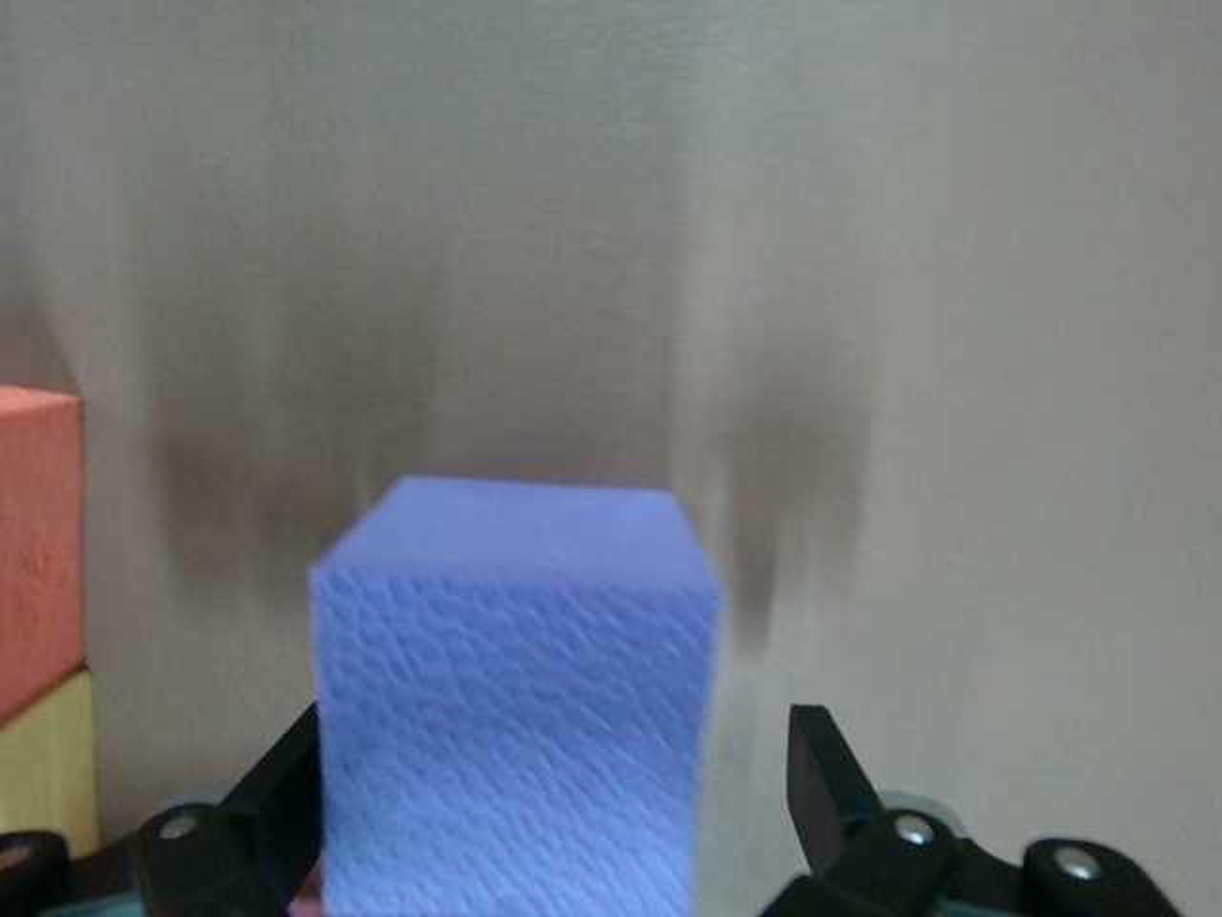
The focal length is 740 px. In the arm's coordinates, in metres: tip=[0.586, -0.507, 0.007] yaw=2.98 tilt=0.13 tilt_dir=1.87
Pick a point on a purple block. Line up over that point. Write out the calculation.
Purple block: pixel (514, 686)
Spot straight below the gripper: (570, 746)
Offset right in the picture ≈ -0.006 m
Offset up in the picture ≈ 0.039 m
Picture right, in the arm's axes = (cos(yaw), sin(yaw)) = (cos(2.98), sin(2.98)) = (-0.987, 0.161)
Picture up, in the arm's axes = (-sin(yaw), cos(yaw)) = (-0.161, -0.987)
Move = offset right × picture right + offset up × picture up = -0.006 × (-0.987, 0.161) + 0.039 × (-0.161, -0.987) = (0.000, -0.039) m
Goal = tip + move = (0.586, -0.507) + (0.000, -0.039) = (0.586, -0.546) m
Distance to move = √(0.000² + (-0.039)²) = 0.039 m
Lined up to begin with (within 0.02 m)? 0.039 ≥ 0.02, so no
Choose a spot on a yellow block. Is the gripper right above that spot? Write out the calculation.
Yellow block: pixel (39, 763)
Spot straight below the gripper: (570, 746)
Offset right in the picture ≈ -0.112 m
Offset up in the picture ≈ 0.003 m
Picture right, in the arm's axes = (cos(yaw), sin(yaw)) = (cos(2.98), sin(2.98)) = (-0.987, 0.161)
Picture up, in the arm's axes = (-sin(yaw), cos(yaw)) = (-0.161, -0.987)
Move = offset right × picture right + offset up × picture up = -0.112 × (-0.987, 0.161) + 0.003 × (-0.161, -0.987) = (0.110, -0.021) m
Goal = tip + move = (0.586, -0.507) + (0.110, -0.021) = (0.696, -0.528) m
Distance to move = √(0.110² + (-0.021)²) = 0.112 m
Lined up (within 0.02 m)? 0.112 ≥ 0.02, so no
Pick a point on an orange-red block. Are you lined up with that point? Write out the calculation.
Orange-red block: pixel (39, 535)
Spot straight below the gripper: (570, 746)
Offset right in the picture ≈ -0.107 m
Offset up in the picture ≈ 0.052 m
Picture right, in the arm's axes = (cos(yaw), sin(yaw)) = (cos(2.98), sin(2.98)) = (-0.987, 0.161)
Picture up, in the arm's axes = (-sin(yaw), cos(yaw)) = (-0.161, -0.987)
Move = offset right × picture right + offset up × picture up = -0.107 × (-0.987, 0.161) + 0.052 × (-0.161, -0.987) = (0.097, -0.069) m
Goal = tip + move = (0.586, -0.507) + (0.097, -0.069) = (0.683, -0.576) m
Distance to move = √(0.097² + (-0.069)²) = 0.119 m
Lined up (within 0.02 m)? 0.119 ≥ 0.02, so no
